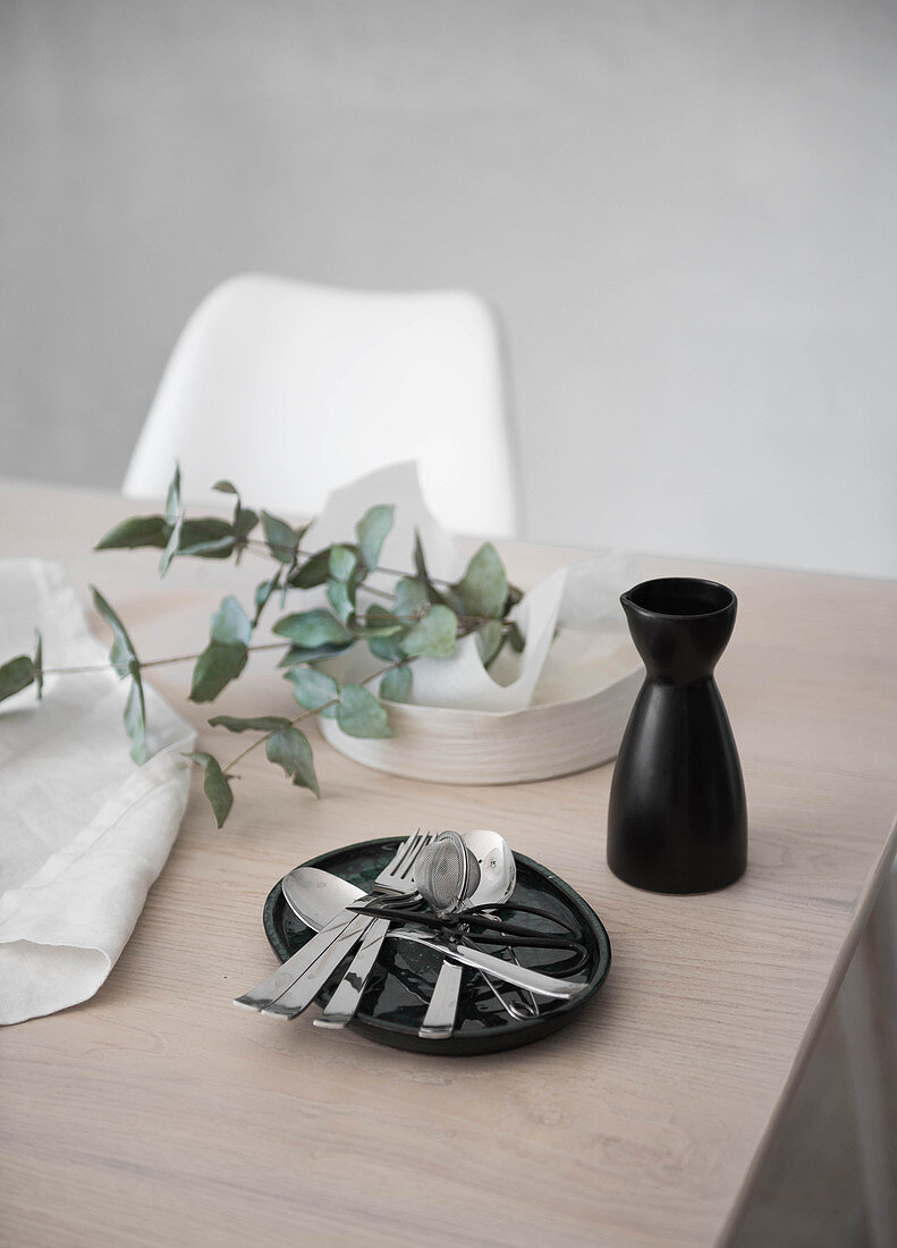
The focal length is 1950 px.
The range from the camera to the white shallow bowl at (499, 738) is one hundred thirty-seven centimetres.
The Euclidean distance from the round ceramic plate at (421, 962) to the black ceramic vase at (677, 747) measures twenty-two centimetres.
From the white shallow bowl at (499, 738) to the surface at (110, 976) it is thirty-four centimetres.
